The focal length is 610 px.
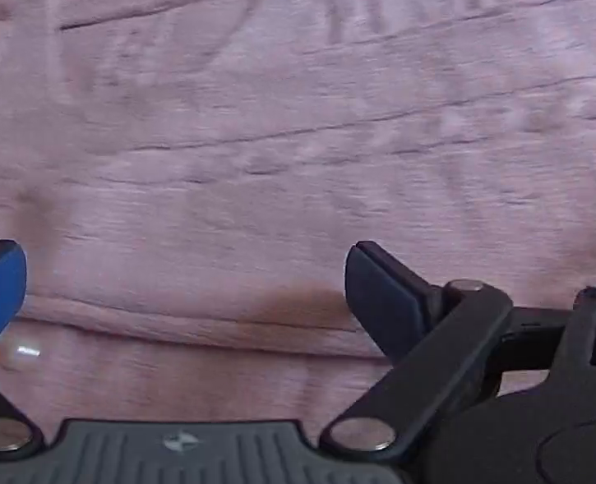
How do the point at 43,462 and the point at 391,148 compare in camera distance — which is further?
the point at 391,148

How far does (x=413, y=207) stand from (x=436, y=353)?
0.099 metres

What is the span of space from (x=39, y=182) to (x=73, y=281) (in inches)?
2.18

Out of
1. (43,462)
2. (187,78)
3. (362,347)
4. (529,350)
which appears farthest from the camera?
(187,78)

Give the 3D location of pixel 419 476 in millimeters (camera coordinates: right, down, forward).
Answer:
(13, 25, 60)

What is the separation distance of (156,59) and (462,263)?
0.160 m

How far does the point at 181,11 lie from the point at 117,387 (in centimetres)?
18.6

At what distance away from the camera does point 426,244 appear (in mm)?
167

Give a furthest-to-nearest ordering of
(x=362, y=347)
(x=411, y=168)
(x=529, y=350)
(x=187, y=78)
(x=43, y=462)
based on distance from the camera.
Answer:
(x=187, y=78) > (x=411, y=168) > (x=362, y=347) > (x=529, y=350) > (x=43, y=462)

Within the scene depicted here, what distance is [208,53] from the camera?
0.243 m

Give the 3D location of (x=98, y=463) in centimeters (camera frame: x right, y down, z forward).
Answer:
(-1.8, 2.3, 5.6)

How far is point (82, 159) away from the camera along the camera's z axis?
219 mm

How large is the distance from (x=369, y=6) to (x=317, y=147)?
0.077m

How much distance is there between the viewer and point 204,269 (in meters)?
0.178

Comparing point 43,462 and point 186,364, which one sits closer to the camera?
point 43,462

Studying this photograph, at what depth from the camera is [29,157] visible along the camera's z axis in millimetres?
228

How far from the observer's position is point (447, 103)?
0.196m

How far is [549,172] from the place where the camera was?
17.2 centimetres

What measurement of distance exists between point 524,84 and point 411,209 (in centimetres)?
6.4

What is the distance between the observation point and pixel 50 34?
288mm

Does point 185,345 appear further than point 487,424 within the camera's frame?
Yes

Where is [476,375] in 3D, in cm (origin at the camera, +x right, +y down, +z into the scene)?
(2.4, 1.9, 8.1)

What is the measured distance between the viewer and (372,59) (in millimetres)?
217
